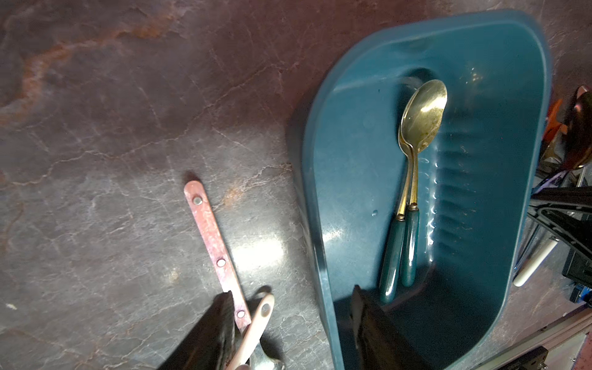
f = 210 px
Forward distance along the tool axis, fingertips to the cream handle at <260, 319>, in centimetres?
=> 4.2 cm ahead.
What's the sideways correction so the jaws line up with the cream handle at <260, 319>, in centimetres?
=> 2.7 cm left to line up with the cream handle at <260, 319>.
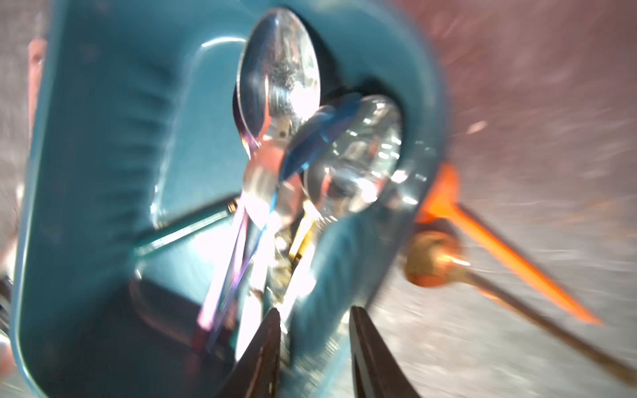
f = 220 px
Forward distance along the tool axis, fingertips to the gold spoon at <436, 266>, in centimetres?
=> 4.5 cm ahead.
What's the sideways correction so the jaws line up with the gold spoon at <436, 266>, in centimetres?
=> 7.6 cm right to line up with the gold spoon at <436, 266>.
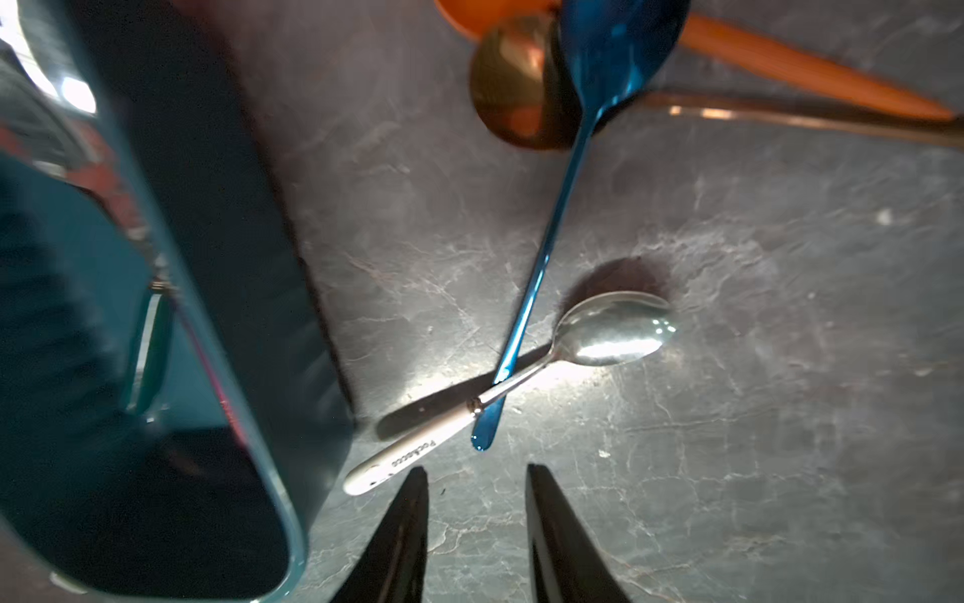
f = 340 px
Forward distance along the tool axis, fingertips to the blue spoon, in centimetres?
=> 7.5 cm ahead.
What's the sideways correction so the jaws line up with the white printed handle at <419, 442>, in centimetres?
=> 3.1 cm left to line up with the white printed handle at <419, 442>.
